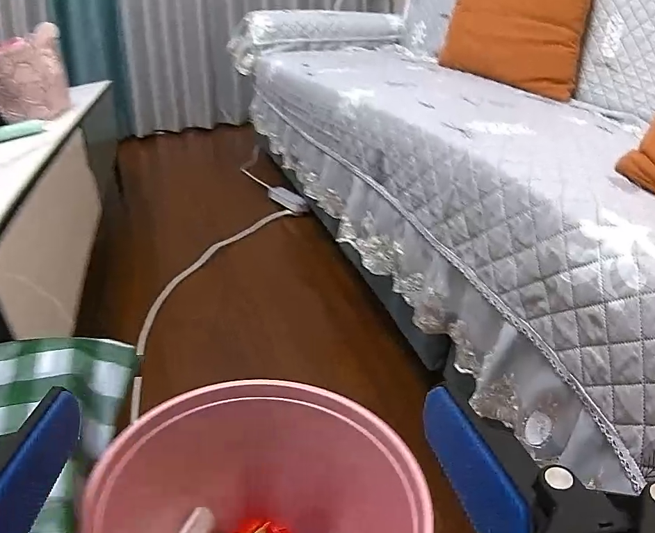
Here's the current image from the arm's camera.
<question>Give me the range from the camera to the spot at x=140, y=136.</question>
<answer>Looks like 78.0 inches.</answer>
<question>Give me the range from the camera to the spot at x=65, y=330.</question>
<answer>Looks like 20.1 inches.</answer>
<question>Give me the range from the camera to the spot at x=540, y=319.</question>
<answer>Looks like 16.1 inches.</answer>
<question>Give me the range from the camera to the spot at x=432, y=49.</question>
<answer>Looks like 57.5 inches.</answer>
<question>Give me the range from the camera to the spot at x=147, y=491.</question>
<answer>Looks like 12.3 inches.</answer>
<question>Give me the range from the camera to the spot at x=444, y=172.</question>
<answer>Looks like 21.3 inches.</answer>
